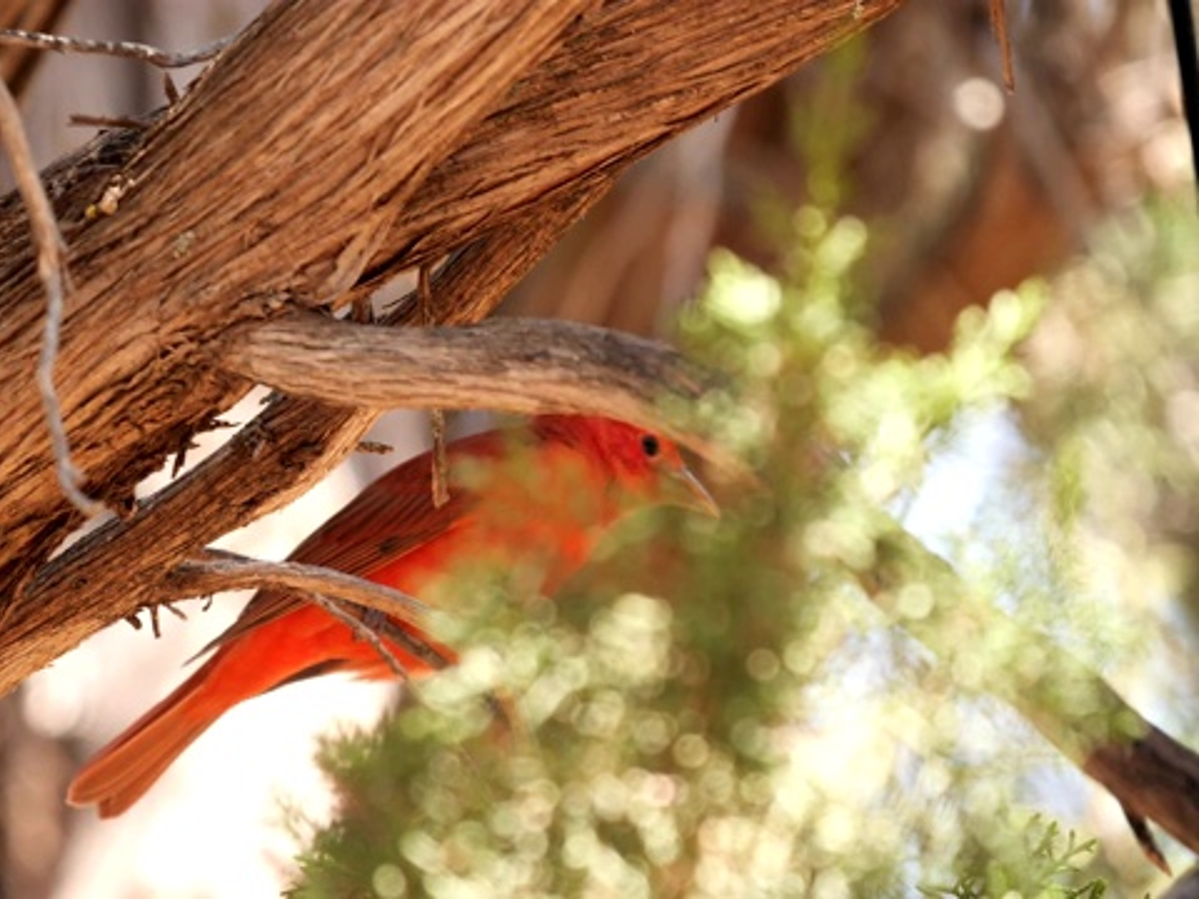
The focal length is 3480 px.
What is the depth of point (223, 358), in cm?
90.3
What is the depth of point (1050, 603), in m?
0.783
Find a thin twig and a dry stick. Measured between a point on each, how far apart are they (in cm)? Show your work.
Thin twig: at (58, 43), depth ≈ 95.0 cm
Dry stick: at (483, 373), depth ≈ 85.5 cm
Gap across the image ≈ 14.6 cm
Depth gap = 95.0 - 85.5 = 9.5 cm
Total distance = sqrt(gap across the image^2 + depth gap^2) = sqrt(14.6^2 + 9.5^2) = 17.4 cm
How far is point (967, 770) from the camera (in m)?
0.783
